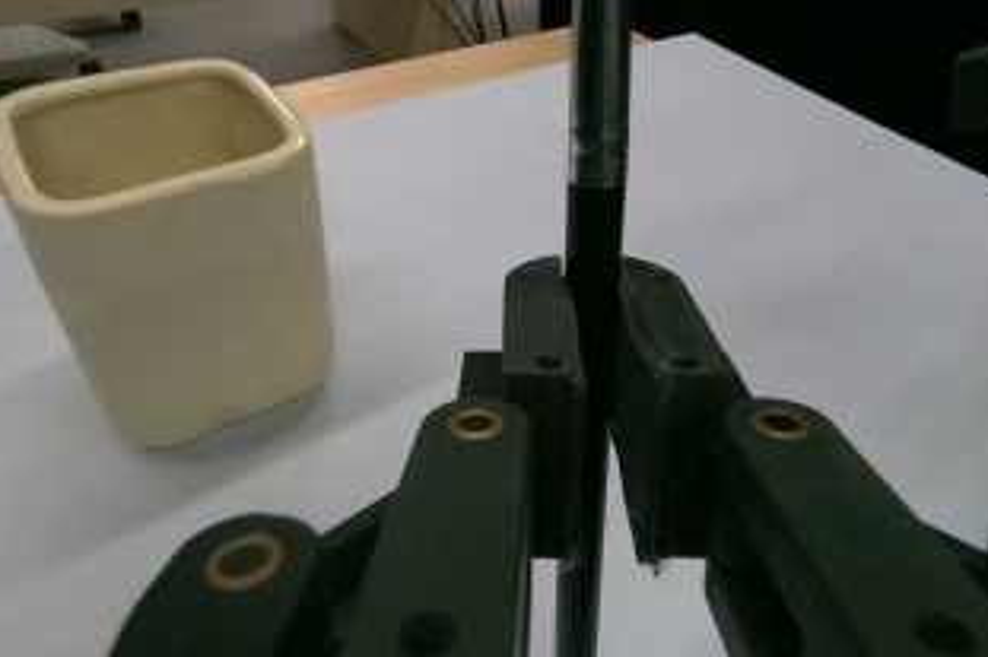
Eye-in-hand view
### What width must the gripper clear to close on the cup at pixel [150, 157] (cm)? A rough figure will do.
8 cm

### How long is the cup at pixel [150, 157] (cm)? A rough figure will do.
13 cm

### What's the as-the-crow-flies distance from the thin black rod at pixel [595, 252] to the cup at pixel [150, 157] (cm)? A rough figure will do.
22 cm

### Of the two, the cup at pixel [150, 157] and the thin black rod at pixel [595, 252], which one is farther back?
The cup

